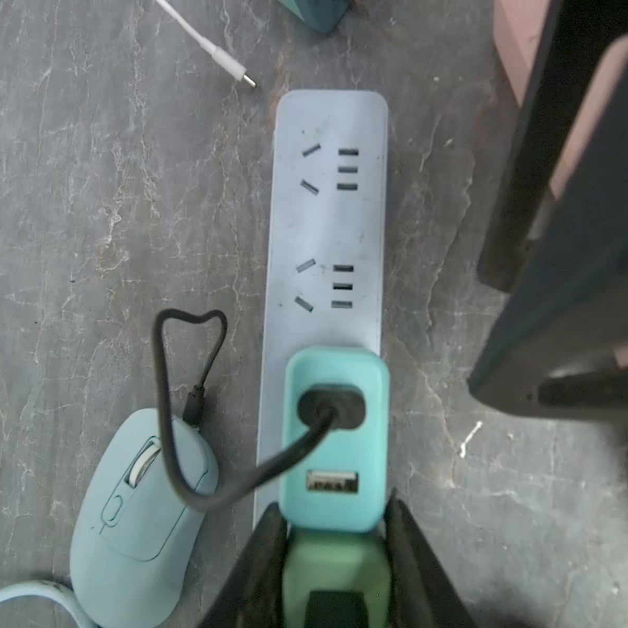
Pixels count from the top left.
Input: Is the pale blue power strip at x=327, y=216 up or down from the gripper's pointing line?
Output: up
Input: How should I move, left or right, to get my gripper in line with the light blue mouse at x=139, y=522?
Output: left
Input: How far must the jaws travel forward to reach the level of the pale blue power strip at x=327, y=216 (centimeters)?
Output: 6.6 cm
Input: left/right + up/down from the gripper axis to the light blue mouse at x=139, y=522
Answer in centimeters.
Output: left: 8.7 cm and down: 5.9 cm
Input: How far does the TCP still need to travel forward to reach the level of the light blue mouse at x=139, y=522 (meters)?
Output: 0.039 m
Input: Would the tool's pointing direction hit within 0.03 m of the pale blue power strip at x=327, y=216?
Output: no
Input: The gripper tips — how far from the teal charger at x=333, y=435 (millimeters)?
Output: 34 mm
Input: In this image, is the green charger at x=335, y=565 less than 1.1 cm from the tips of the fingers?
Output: no
